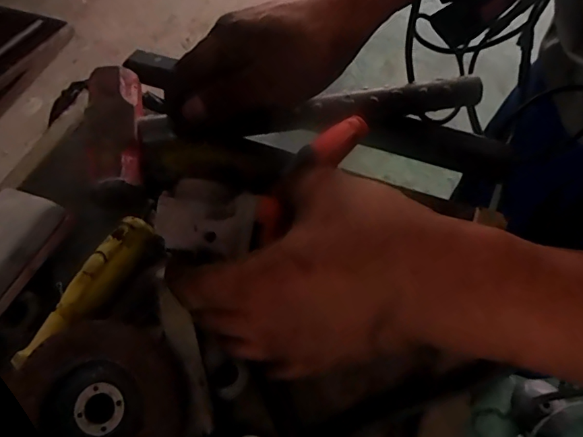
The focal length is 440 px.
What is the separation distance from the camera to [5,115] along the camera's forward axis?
153.8 cm

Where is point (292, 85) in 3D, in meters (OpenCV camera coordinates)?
(0.000, -0.079, 0.262)

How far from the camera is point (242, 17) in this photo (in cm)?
25.6

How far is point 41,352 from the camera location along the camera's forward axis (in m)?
0.253

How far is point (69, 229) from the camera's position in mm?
315

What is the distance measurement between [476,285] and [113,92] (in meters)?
0.296

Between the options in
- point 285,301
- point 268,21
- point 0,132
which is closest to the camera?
point 285,301

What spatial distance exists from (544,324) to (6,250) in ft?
1.015

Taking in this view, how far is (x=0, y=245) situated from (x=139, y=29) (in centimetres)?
160.9

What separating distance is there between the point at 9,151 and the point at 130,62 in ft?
4.725

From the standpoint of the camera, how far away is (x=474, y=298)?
0.169 meters

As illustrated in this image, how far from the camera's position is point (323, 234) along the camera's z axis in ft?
0.622

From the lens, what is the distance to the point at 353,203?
0.635ft

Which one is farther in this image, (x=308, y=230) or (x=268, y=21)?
(x=268, y=21)

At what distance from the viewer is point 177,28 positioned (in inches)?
65.23

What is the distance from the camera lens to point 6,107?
60.93 inches

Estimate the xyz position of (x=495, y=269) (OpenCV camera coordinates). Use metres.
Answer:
(0.080, 0.020, 0.171)

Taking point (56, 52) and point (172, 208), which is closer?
point (172, 208)

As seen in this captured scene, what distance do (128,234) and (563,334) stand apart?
0.255m

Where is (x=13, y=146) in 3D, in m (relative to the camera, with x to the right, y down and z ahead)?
(-1.000, -0.259, 1.594)

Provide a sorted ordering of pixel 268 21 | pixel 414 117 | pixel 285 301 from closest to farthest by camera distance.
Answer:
pixel 285 301, pixel 268 21, pixel 414 117

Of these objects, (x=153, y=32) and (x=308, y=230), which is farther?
(x=153, y=32)

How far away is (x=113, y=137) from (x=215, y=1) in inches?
63.17
